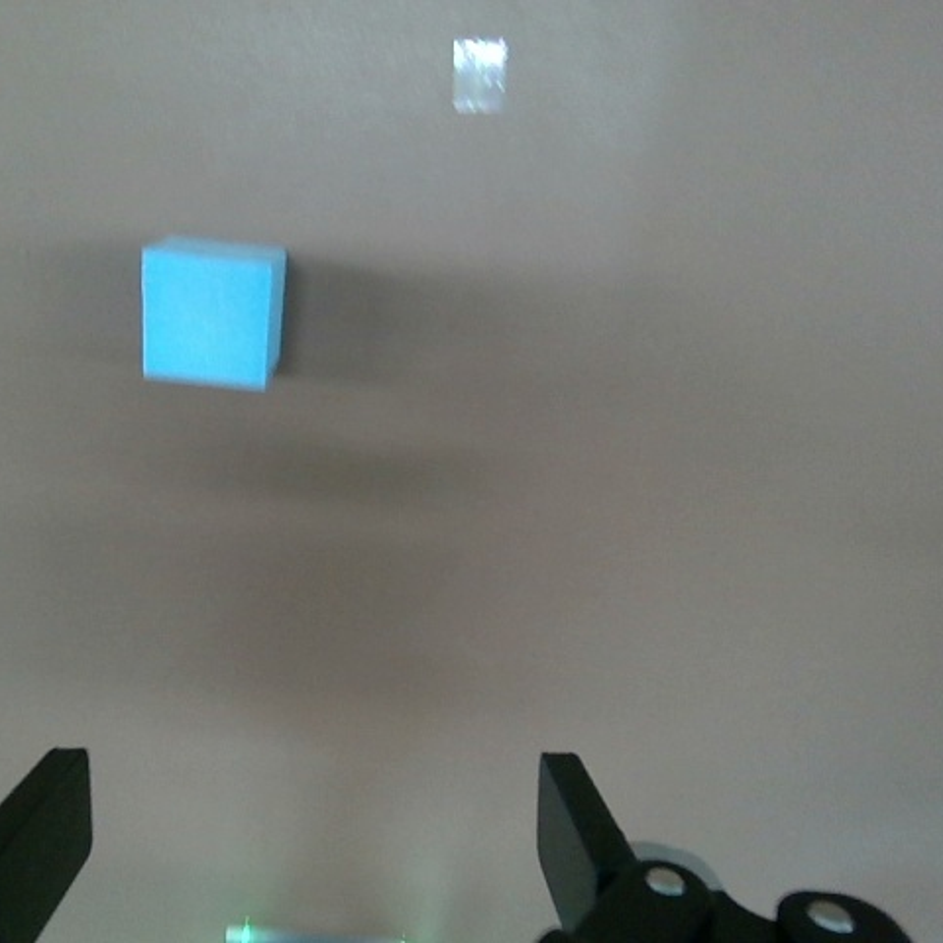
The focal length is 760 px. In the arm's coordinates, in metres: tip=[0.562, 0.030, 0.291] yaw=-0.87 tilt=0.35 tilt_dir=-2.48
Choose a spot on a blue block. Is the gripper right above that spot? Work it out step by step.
Blue block: at (213, 295)
Going straight down, the gripper lands at: (354, 364)
Gap right in the picture ≈ -0.064 m
Gap up in the picture ≈ 0.053 m
Picture right, in the arm's axes = (cos(yaw), sin(yaw)) = (cos(-0.87), sin(-0.87)) = (0.645, -0.764)
Picture up, in the arm's axes = (-sin(yaw), cos(yaw)) = (0.764, 0.645)
Move = gap right × picture right + gap up × picture up = -0.064 × (0.645, -0.764) + 0.053 × (0.764, 0.645) = (-0.001, 0.083) m
Goal = tip + move = (0.562, 0.030) + (-0.001, 0.083) = (0.561, 0.113) m
Length of the move = √((-0.001)² + 0.083²) = 0.083 m
Lined up (within 0.02 m)? 0.083 ≥ 0.02, so no
